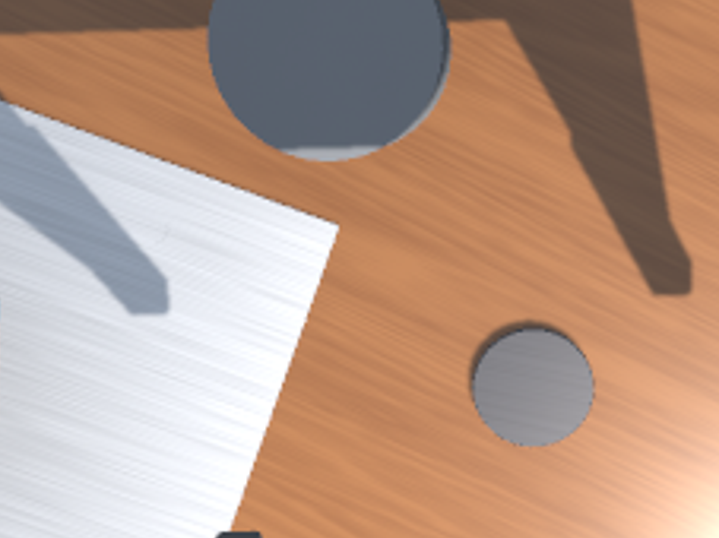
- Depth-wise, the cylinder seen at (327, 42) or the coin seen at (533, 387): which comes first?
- the cylinder
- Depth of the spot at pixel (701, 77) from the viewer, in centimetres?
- 19 centimetres
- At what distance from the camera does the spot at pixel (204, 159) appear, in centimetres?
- 21 centimetres
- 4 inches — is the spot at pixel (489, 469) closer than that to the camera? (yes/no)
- no
